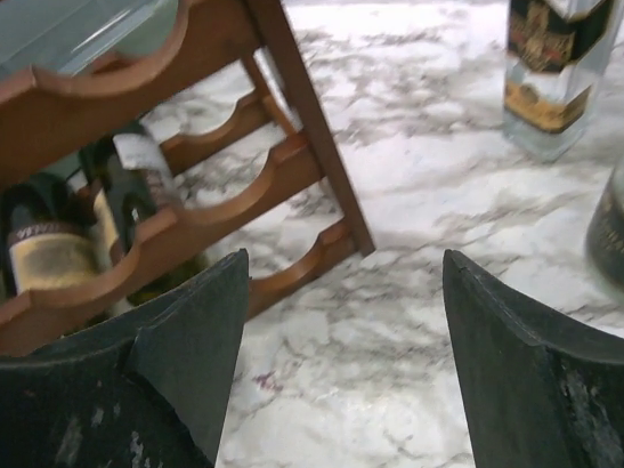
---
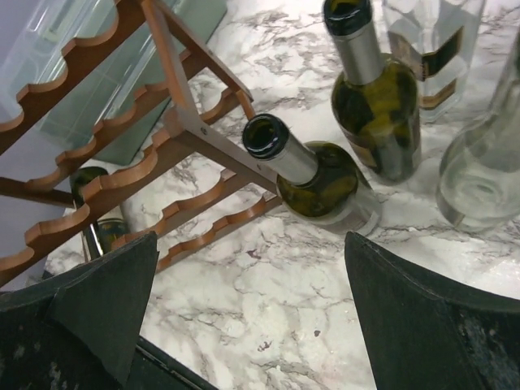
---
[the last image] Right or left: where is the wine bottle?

Right.

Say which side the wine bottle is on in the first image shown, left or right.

Left.

